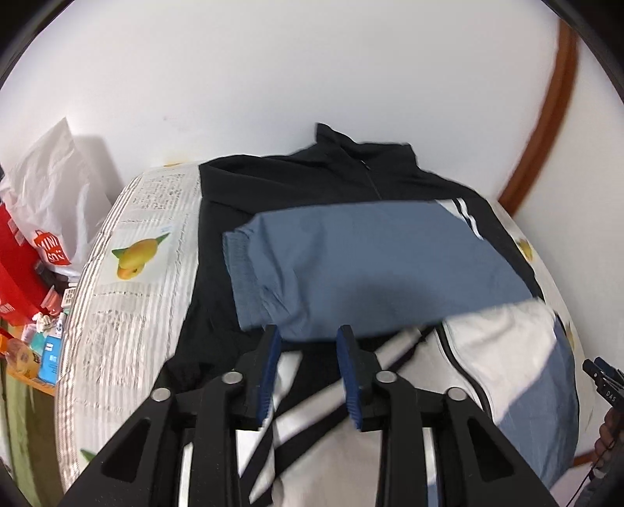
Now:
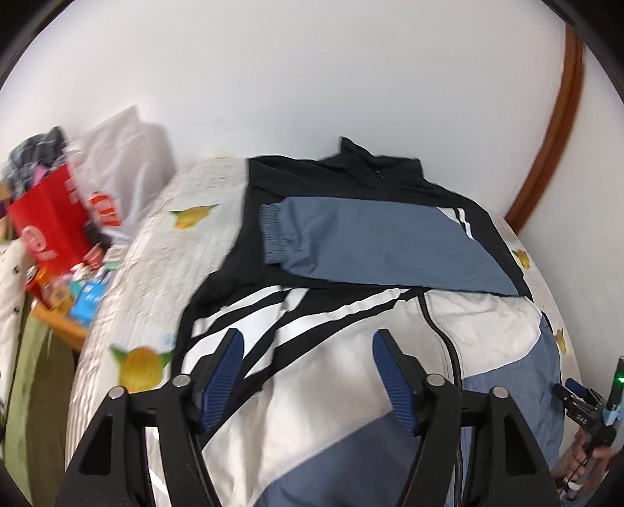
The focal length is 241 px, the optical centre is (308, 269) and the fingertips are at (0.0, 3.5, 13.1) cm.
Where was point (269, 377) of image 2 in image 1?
[276, 481]
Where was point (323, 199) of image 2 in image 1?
[304, 212]
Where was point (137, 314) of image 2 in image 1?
[97, 409]
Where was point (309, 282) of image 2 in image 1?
[302, 345]
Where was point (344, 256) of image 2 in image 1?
[340, 291]
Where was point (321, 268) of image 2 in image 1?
[315, 317]
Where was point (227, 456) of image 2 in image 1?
out of view
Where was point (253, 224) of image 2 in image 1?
[215, 261]
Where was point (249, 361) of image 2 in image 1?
[248, 484]
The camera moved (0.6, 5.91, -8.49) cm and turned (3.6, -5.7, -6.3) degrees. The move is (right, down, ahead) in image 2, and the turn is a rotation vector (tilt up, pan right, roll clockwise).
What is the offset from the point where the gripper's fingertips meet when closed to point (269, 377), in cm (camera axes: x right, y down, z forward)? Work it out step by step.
In image 1: (276, 481)
Lens distortion: too large to triangulate
Depth by eye ~ 19.2 cm
Right of the camera ~ -3.4 cm
Down from the camera ~ 9.4 cm
Offset = (right, down, depth) - fingertips = (-3.4, 9.4, 19.2) - (0.0, 3.5, 13.1) = (-3.4, 5.9, 6.1) cm
Is that point where the fingertips would close? no
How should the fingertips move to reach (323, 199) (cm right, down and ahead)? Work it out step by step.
In image 1: (304, 212)
Lens distortion: small
Without the rotation = (304, 212) rotated by (-3.6, 5.7, 6.3) degrees = (333, 229)
Shift in y = 229 - 199 = 30 px
Pixels from centre = 229 - 269 = -40 px
Depth = (focal length * move down - pixels from centre * move ahead) / shift = (241 * 5.91 - (-40) * (-8.49)) / 30 = (1424.31 - 339.6) / 30 = 1084.71 / 30 = 36.2 cm
Right of the camera ~ 2.4 cm
Down from the camera ~ -10.8 cm
Offset = (right, down, depth) - fingertips = (2.4, -10.8, 36.2) - (0.0, 3.5, 13.1) = (2.4, -14.3, 23.1) cm
Is that point where the fingertips would close? no
